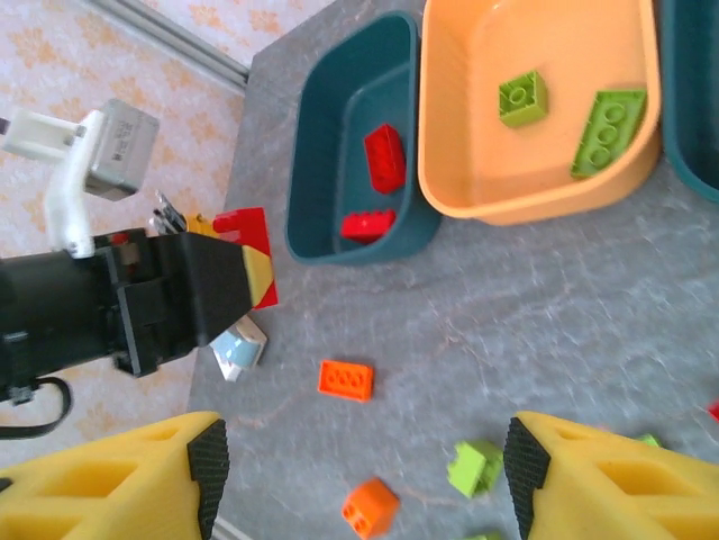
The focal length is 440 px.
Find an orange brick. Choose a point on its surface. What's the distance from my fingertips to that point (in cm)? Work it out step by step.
Where the fingertips would meet: pixel (365, 431), depth: about 9.3 cm
Orange brick: pixel (343, 379), depth: about 43.3 cm
Forward = object depth - fingertip depth = 43.3 - 9.3 = 34.0 cm
Right of the fingertips: about -2.1 cm
Down from the fingertips: about 7.6 cm
Straight-line distance = sqrt(forward^2 + right^2 + down^2) = sqrt(34.0^2 + (-2.1)^2 + 7.6^2) = 34.9 cm
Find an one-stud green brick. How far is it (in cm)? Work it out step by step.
Pixel: (522, 96)
Opposite edges: (515, 78), (529, 122)
Size in pixels = sqrt((529 - 515)^2 + (122 - 78)^2) = 46 px
Physical size: about 3.8 cm
Distance from the camera = focal length * physical size / size in pixels = 440 * 3.8 / 46 = 36.3 cm
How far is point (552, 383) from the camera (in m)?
0.307
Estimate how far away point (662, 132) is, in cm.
25.7
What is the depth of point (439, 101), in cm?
37.3
